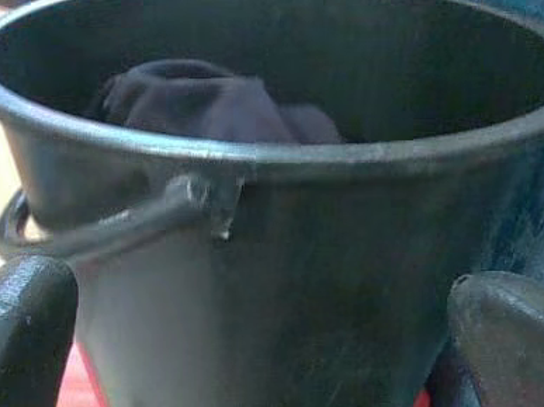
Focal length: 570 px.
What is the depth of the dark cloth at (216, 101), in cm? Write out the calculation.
True size ≈ 14.8 cm
Edge pixels: (103, 88), (325, 114)
Size in pixels = √((325 − 103)² + (114 − 88)²) = 224 px
Distance = focal length × true size / size in pixels = 570 × 14.8 / 224 = 37.7 cm
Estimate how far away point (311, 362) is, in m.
0.269
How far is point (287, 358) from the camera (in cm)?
26.3
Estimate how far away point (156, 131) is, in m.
0.352
